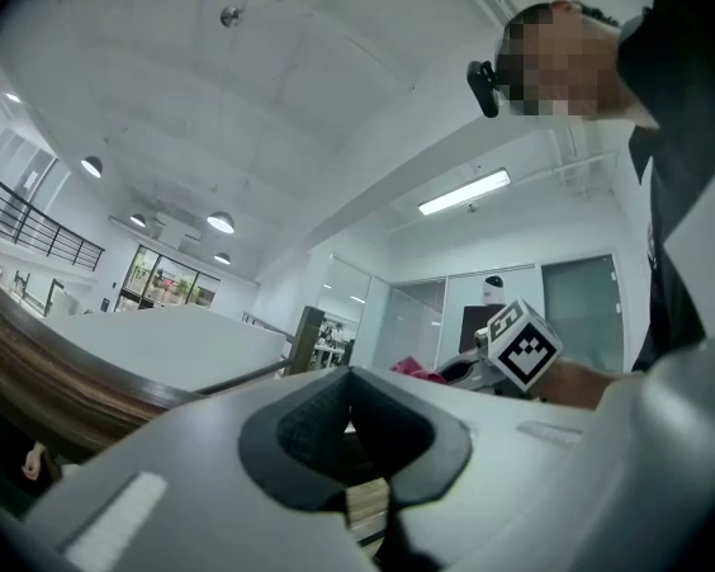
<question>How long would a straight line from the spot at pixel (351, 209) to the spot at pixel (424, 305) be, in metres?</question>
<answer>1.88 metres</answer>
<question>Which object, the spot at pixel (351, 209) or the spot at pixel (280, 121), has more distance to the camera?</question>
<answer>The spot at pixel (280, 121)</answer>
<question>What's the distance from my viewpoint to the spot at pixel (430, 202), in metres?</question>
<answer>2.01 metres</answer>
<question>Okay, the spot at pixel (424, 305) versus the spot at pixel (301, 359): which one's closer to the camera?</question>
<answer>The spot at pixel (301, 359)</answer>
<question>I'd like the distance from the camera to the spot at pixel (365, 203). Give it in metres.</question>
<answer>1.33 metres</answer>
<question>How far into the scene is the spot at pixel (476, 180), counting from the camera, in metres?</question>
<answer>1.57 metres</answer>
